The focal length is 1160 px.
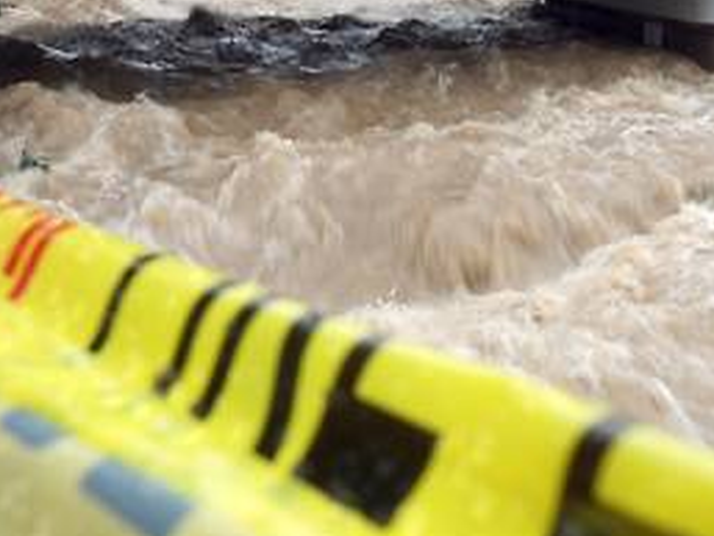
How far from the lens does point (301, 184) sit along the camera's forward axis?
962cm

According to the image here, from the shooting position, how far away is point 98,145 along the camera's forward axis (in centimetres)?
1039

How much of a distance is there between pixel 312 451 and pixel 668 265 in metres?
7.57

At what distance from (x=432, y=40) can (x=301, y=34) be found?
5.78ft

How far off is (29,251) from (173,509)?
0.45 meters

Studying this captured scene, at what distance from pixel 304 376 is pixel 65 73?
40.4ft

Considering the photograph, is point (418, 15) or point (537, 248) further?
point (418, 15)

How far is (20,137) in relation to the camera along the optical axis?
10.4 meters

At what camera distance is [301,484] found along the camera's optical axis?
784 mm

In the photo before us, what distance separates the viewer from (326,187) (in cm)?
958

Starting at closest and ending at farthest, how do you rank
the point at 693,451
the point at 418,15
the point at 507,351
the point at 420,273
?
the point at 693,451 → the point at 507,351 → the point at 420,273 → the point at 418,15

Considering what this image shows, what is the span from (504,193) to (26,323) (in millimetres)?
8455

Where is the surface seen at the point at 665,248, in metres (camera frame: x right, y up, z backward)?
(2.25, 0.15, -8.42)

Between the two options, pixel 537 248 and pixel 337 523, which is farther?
pixel 537 248

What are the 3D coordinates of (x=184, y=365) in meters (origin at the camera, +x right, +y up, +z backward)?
(-0.13, -0.07, -0.91)

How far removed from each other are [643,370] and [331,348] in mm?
5891

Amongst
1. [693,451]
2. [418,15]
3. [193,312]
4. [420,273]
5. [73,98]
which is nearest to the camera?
[693,451]

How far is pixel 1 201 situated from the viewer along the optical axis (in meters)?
1.15

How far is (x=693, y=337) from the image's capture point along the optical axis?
22.6ft

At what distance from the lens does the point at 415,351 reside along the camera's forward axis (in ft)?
2.60

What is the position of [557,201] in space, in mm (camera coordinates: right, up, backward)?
(1583, 531, -9118)

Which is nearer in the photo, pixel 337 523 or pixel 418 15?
pixel 337 523

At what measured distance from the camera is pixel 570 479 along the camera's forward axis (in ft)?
2.23
